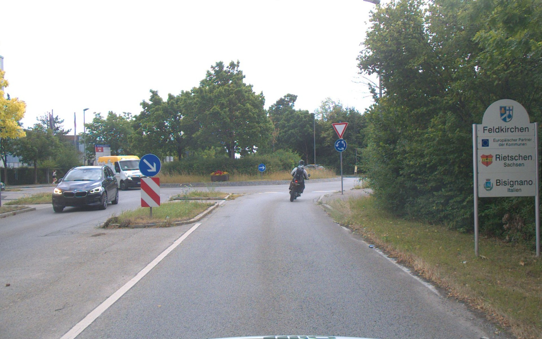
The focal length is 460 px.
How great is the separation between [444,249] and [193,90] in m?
31.9

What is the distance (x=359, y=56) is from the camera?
1176 centimetres

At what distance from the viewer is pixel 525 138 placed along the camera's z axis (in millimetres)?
7777

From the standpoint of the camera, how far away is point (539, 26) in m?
5.74

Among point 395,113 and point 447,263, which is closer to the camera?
point 447,263

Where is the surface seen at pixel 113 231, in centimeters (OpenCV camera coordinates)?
(-387, 148, 1090)

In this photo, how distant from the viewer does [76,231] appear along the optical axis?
11.4 m

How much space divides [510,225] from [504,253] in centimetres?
139

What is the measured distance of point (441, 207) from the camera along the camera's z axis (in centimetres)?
1101

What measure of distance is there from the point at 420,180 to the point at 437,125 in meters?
2.07

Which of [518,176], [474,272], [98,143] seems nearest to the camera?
[474,272]

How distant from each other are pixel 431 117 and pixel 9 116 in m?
14.7

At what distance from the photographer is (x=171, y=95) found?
42534mm

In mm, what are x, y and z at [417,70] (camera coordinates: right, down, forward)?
(3443, -2217, 11062)

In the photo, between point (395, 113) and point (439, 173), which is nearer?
point (439, 173)

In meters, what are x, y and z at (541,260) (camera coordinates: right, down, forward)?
(4.30, 1.43, 7.36)

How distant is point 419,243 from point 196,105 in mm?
29732

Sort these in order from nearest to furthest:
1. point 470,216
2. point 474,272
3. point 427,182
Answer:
point 474,272
point 470,216
point 427,182

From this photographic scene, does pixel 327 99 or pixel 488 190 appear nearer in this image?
pixel 488 190

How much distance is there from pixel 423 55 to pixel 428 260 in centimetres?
506

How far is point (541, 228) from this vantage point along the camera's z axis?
28.3 feet

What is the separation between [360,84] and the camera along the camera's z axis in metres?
16.2

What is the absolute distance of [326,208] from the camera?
1568 centimetres
